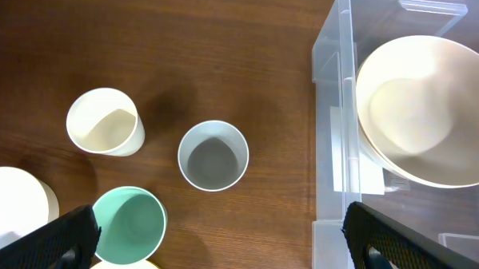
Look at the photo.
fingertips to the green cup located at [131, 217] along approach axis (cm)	18
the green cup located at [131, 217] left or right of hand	left
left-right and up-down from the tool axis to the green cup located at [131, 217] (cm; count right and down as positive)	[-12, 18]
